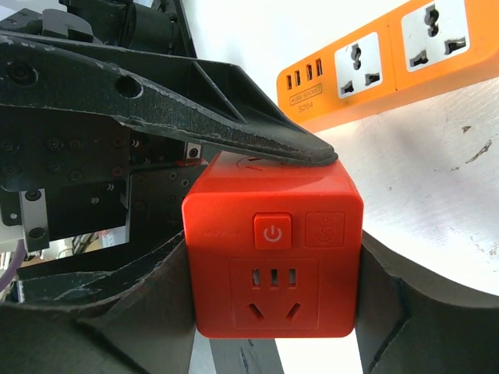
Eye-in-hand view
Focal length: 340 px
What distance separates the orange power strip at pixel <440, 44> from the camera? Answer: 17.5 cm
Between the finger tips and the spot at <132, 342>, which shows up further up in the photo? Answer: The finger tips
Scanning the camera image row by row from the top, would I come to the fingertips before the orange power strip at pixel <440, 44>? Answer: No
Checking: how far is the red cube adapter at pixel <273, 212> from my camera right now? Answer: 10.2 cm
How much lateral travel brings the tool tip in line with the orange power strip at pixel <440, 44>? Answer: Right 8.6 cm
